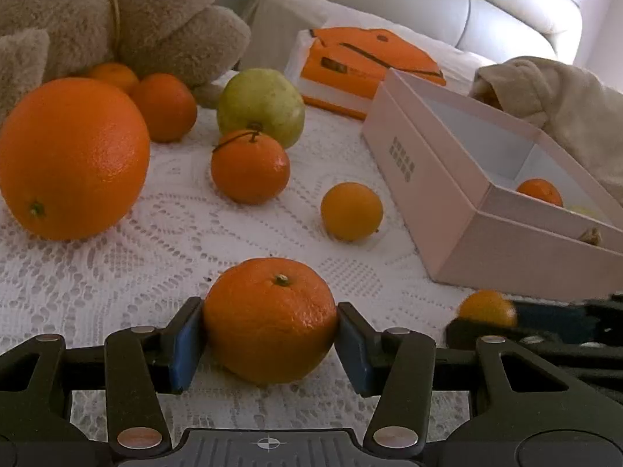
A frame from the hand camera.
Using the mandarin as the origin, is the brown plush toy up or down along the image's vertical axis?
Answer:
Up.
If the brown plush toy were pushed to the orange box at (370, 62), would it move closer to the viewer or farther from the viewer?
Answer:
Farther.
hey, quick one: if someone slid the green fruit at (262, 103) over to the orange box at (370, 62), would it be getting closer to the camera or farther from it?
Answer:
Farther.
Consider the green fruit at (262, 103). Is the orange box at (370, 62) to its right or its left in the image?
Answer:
Right.
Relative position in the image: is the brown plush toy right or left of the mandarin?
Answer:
Left.
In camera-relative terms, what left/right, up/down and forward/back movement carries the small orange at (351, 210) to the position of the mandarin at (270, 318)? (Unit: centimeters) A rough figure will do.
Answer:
4 cm left; 3 cm down; 11 cm back.
